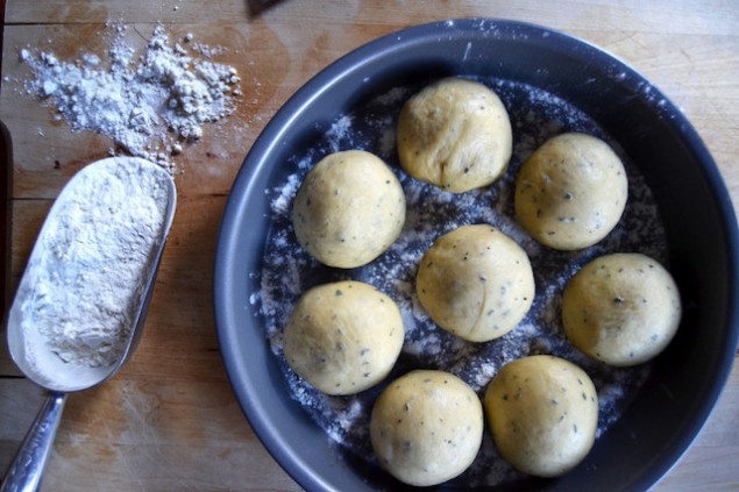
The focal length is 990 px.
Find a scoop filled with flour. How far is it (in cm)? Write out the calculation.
Location: (92, 273)
Edges: (43, 385), (139, 159)
Size in the image = sqrt((139 - 43)^2 + (385 - 159)^2) = 246 px
Actual size ≈ 12.4 cm
Depth = focal length * actual size / size in the image = 990 * 12.4 / 246 = 49.9 cm
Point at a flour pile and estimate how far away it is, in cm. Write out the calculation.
Location: (136, 94)
Edges: (27, 83), (232, 101)
Size in the image = sqrt((232 - 27)^2 + (101 - 83)^2) = 206 px
Actual size ≈ 10.9 cm
Depth = focal length * actual size / size in the image = 990 * 10.9 / 206 = 52.4 cm
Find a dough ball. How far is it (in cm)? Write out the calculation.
Location: (542, 414)
Edges: (526, 357), (559, 473)
Size in the image = sqrt((559 - 526)^2 + (473 - 357)^2) = 121 px
Actual size ≈ 5.8 cm
Depth = focal length * actual size / size in the image = 990 * 5.8 / 121 = 47.5 cm
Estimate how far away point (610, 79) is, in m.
0.487
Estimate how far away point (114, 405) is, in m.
0.515
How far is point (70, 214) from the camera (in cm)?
50.2
